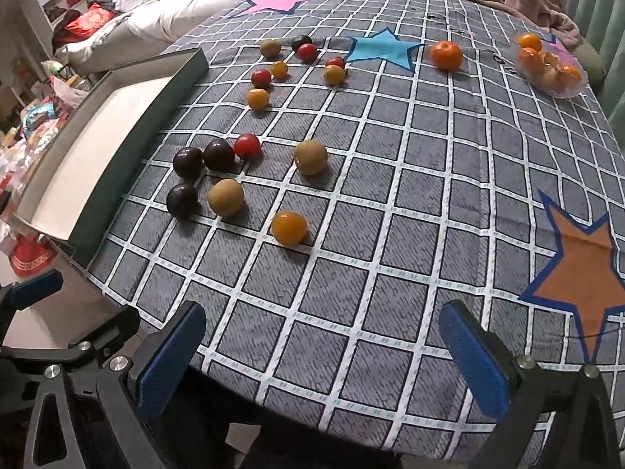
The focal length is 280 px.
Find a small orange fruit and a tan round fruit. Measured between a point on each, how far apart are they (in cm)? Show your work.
Small orange fruit: at (446, 55), depth ~ 24.6 cm
Tan round fruit: at (226, 198), depth ~ 18.3 cm
Difference across the image ~ 26.8 cm
Depth difference = 24.6 - 18.3 = 6.3 cm
Straight-line distance = sqrt(difference across the image**2 + depth difference**2) = sqrt(26.8**2 + 6.3**2) = 27.5 cm
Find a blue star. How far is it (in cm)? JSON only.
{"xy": [381, 45], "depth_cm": 29.0}
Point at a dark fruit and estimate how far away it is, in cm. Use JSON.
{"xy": [188, 159], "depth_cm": 20.7}
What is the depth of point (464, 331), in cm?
8.4
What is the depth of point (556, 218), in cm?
17.0
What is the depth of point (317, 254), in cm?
17.9
